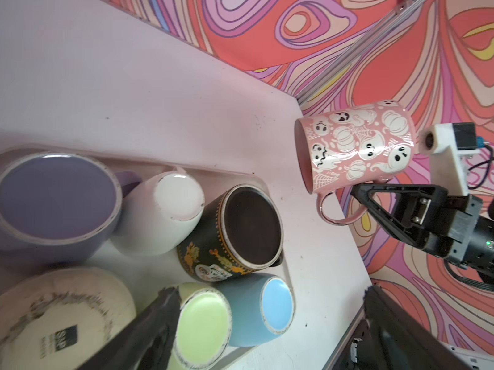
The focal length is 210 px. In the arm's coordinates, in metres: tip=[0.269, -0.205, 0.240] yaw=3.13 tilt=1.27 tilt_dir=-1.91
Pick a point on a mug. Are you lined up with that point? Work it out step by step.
Mug: pixel (356, 150)
Where the gripper would land if it went straight down: (117, 333)
Error right in the image ≈ 0.097 m
Error up in the image ≈ 0.140 m
Image right, in the arm's axes = (cos(yaw), sin(yaw)) = (cos(3.13), sin(3.13)) = (-1.000, 0.012)
Image up, in the arm's axes = (-sin(yaw), cos(yaw)) = (-0.012, -1.000)
Move = error right × image right + error up × image up = 0.097 × (-1.000, 0.012) + 0.140 × (-0.012, -1.000) = (-0.099, -0.139) m
New position = tip + move = (0.269, -0.205) + (-0.099, -0.139) = (0.170, -0.344) m
Distance to move = √((-0.099)² + (-0.139)²) = 0.171 m
Lined up (within 0.02 m)? 0.171 ≥ 0.02, so no
